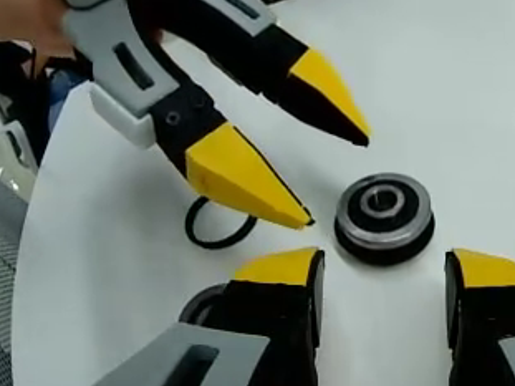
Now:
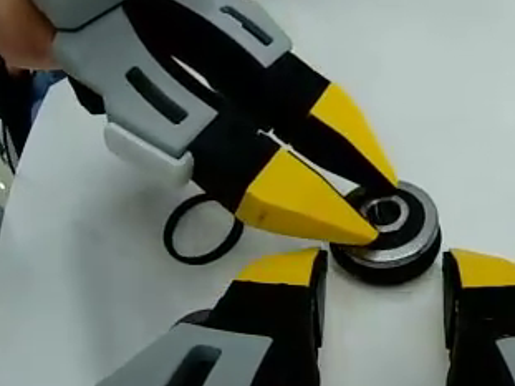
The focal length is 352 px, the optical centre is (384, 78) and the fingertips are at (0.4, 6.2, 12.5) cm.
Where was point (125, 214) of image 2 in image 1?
[140, 206]
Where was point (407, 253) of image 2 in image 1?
[402, 236]
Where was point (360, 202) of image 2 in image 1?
[362, 191]
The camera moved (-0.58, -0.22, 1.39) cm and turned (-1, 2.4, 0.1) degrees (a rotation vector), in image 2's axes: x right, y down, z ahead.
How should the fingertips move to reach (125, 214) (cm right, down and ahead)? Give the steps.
In image 1: (140, 206)
Lens distortion: too large to triangulate
Depth: about 14.8 cm
Right of the camera: about -14.7 cm
Down from the camera: about 7.7 cm
Offset = (right, down, depth) - fingertips = (-14.7, 7.7, 14.8) - (0.4, 6.2, 12.5) = (-15.1, 1.5, 2.3) cm
Would closing now pinch that exact spot? no
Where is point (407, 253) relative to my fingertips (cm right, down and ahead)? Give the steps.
In image 1: (402, 236)
Lens distortion: too large to triangulate
Depth: about 11.3 cm
Right of the camera: about 0.8 cm
Down from the camera: about 6.2 cm
Offset = (right, down, depth) - fingertips = (0.8, 6.2, 11.3) - (0.4, 6.2, 12.5) = (0.4, 0.0, -1.2) cm
Would closing now pinch that exact spot? yes
